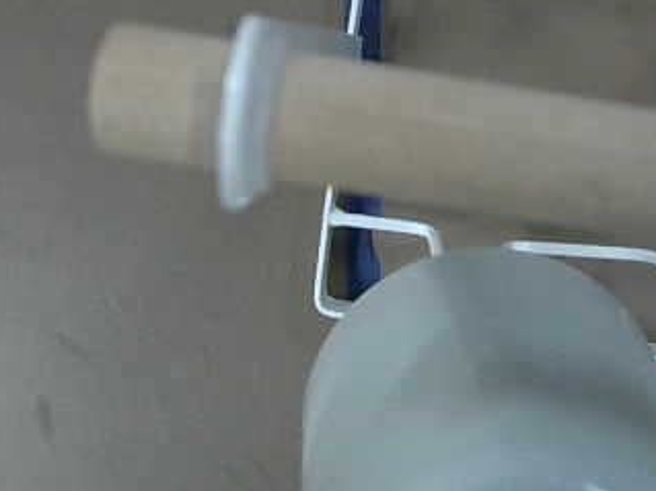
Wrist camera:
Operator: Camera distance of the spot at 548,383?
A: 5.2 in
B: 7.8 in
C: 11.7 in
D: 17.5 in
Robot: A: 5.2 in
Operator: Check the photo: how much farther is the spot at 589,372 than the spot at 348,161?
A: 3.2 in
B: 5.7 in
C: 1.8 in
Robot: C: 1.8 in
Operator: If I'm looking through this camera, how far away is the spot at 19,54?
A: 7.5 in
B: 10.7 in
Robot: B: 10.7 in
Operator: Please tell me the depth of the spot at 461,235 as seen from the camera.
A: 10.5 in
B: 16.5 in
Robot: A: 10.5 in
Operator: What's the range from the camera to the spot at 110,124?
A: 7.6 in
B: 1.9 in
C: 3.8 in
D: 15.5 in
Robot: C: 3.8 in
